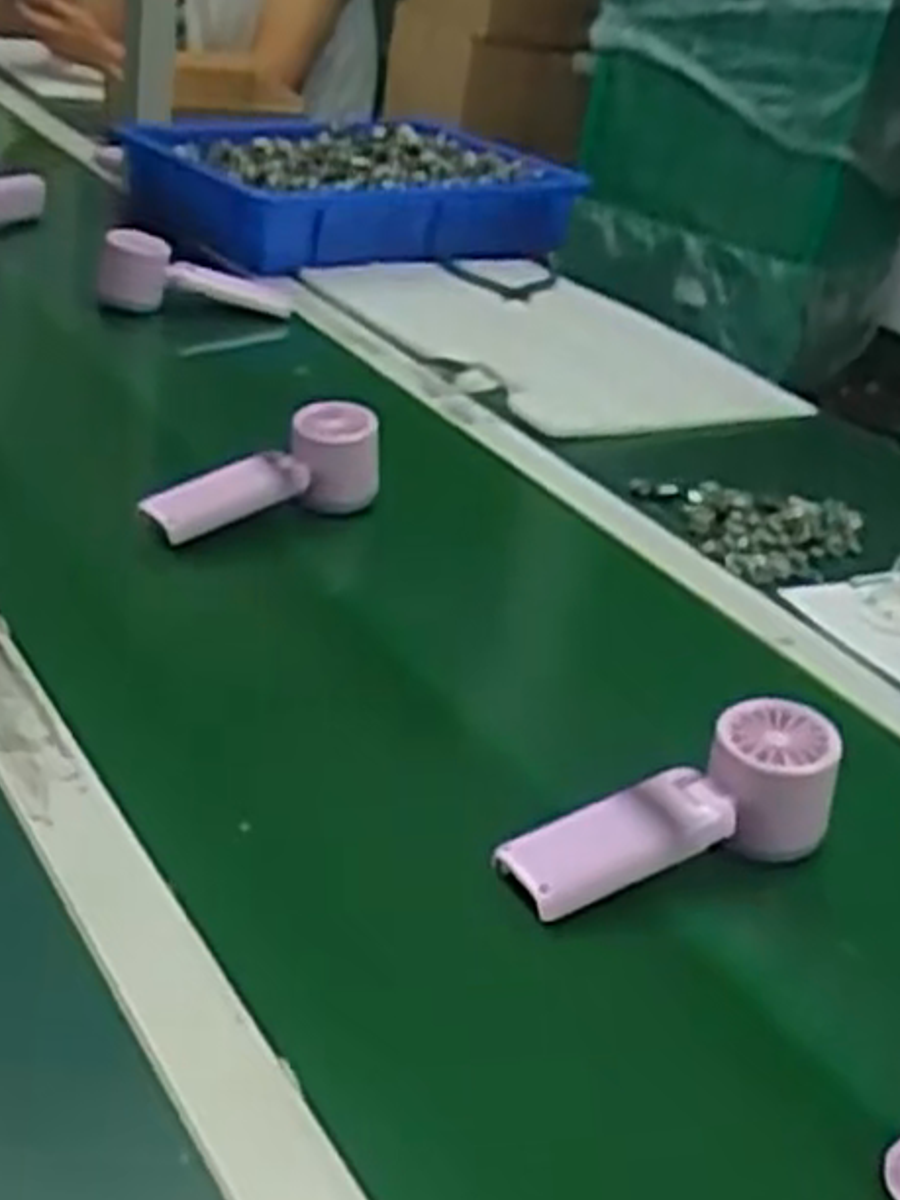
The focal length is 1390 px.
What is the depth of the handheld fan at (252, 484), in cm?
87.4
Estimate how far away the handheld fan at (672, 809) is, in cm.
62.0
